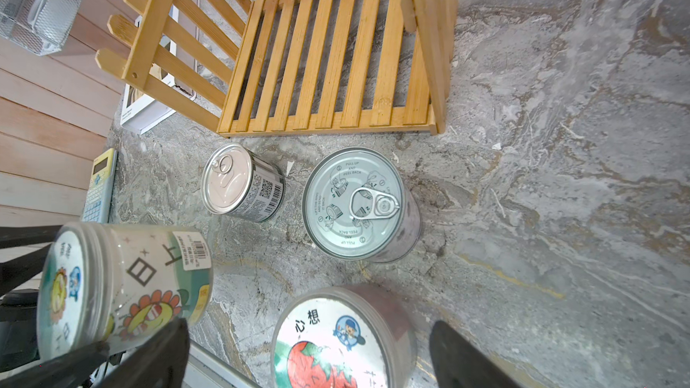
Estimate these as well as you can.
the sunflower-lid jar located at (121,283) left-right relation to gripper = Left.
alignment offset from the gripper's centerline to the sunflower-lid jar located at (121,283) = Left: 11.1 centimetres / down: 2.8 centimetres.
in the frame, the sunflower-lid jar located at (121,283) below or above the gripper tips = Above.
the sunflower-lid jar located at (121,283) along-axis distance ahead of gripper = 4.9 centimetres.
